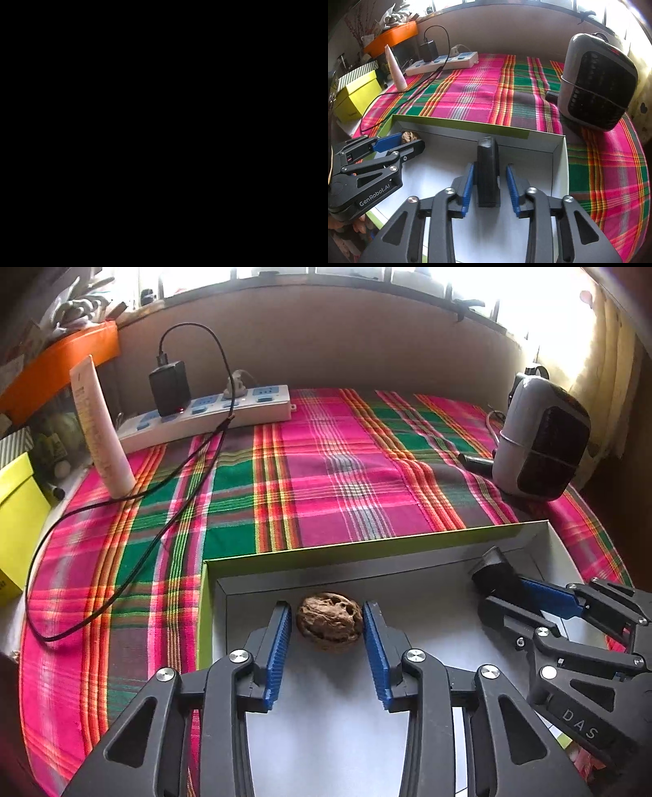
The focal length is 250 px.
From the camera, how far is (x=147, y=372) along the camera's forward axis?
11.41 inches

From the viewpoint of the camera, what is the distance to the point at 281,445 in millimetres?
233

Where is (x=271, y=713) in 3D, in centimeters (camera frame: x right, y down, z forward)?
(-2.6, 8.2, 10.0)

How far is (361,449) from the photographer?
0.778ft

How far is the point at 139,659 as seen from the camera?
10.7 centimetres

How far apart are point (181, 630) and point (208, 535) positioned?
0.069m

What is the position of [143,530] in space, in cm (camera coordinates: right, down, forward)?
(-14.7, -1.1, 16.4)

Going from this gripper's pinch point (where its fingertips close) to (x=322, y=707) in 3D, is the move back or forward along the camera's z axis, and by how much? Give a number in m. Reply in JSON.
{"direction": "back", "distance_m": 0.027}

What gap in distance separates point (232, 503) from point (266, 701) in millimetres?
151

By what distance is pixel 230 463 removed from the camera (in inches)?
8.49

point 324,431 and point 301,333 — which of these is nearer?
point 324,431

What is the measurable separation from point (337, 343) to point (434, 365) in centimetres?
20.5

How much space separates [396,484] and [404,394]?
283 millimetres

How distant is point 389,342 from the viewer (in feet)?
1.145

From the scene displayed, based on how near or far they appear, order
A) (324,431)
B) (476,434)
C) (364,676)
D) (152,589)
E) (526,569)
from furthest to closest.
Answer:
(476,434)
(324,431)
(526,569)
(152,589)
(364,676)

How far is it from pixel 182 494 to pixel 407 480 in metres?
0.196

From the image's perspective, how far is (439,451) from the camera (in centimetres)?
25.1

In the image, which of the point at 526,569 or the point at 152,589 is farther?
the point at 526,569

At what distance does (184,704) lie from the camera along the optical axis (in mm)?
61

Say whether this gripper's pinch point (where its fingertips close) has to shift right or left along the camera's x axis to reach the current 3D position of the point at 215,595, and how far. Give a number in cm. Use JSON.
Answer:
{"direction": "left", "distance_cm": 5.6}

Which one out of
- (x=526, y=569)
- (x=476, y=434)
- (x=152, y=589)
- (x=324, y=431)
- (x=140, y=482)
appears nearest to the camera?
(x=152, y=589)

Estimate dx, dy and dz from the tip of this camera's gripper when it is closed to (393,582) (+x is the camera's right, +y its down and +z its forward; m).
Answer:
(0.041, -0.012, 0.015)

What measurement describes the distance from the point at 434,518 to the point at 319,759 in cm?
17.9

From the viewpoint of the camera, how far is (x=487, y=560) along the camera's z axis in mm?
129

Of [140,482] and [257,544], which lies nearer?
[257,544]

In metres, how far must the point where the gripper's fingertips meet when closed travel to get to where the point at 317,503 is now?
0.085

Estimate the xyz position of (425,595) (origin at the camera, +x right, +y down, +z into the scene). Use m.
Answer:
(0.061, 0.031, 0.142)
